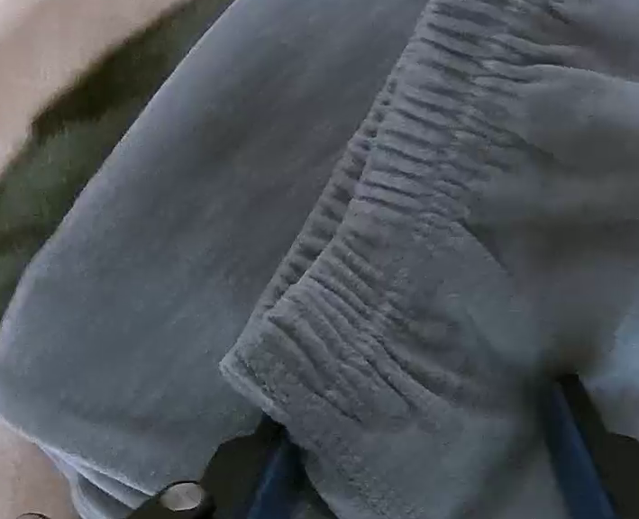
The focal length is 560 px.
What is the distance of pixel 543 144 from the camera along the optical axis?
0.107 m

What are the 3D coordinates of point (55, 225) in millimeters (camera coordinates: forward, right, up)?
(161, -84, 10)

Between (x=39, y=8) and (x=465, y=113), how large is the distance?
18.0 centimetres

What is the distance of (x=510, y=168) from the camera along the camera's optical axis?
0.357ft

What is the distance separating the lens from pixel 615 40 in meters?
0.109

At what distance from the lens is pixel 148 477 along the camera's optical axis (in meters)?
0.111

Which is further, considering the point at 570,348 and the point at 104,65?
the point at 104,65

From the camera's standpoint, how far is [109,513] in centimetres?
11.8

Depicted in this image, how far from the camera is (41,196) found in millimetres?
165

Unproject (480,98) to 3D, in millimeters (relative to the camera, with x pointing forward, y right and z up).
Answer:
(112, 34, 35)

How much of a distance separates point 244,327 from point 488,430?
5.5 cm

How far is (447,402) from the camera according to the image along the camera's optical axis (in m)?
0.103

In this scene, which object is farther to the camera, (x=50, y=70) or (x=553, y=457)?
(x=50, y=70)

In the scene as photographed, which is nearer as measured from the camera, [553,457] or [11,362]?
[553,457]

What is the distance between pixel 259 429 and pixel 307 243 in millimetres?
39

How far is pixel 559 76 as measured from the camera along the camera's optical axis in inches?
4.26

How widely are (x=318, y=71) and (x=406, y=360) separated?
7.6cm
